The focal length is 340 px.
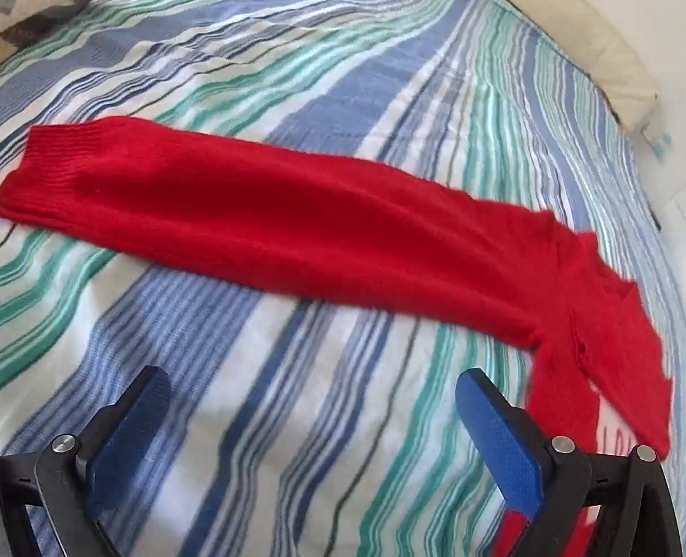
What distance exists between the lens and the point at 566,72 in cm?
102.4

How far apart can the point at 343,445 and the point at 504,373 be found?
113mm

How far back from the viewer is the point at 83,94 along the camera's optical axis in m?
0.150

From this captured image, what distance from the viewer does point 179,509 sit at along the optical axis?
3.49 inches

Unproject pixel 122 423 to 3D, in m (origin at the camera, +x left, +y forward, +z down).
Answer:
(0.055, 0.068, 0.037)

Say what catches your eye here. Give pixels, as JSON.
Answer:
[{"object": "cream pillow", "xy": [567, 14]}]

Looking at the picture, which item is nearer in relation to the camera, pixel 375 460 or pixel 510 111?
pixel 375 460

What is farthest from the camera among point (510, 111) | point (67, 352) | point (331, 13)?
point (510, 111)

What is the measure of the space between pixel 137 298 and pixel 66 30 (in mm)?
291

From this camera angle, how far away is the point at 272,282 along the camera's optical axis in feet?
0.495

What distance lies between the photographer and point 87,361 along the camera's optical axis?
0.100 m

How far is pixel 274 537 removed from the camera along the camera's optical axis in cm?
9.9

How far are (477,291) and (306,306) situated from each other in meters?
0.111

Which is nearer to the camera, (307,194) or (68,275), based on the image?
(68,275)

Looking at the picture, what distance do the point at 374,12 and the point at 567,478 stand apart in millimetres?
721

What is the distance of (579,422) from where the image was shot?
7.90 inches

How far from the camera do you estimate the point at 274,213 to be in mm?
166

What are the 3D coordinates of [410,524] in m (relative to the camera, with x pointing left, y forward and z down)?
(-0.033, 0.125, 0.111)
